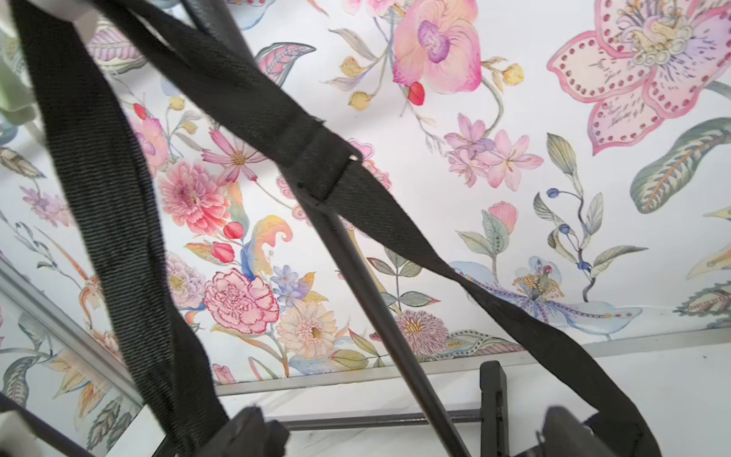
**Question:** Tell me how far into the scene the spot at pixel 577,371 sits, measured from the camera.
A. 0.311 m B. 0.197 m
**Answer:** B. 0.197 m

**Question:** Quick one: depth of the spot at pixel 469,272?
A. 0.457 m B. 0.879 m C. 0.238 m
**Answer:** A. 0.457 m

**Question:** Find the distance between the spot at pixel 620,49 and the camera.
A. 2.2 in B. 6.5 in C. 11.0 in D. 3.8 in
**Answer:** C. 11.0 in

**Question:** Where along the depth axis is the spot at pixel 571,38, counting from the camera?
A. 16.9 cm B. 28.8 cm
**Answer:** B. 28.8 cm

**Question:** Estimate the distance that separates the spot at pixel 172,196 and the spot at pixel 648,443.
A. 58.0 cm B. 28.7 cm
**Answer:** A. 58.0 cm

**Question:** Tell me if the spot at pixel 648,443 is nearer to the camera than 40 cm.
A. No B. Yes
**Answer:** B. Yes

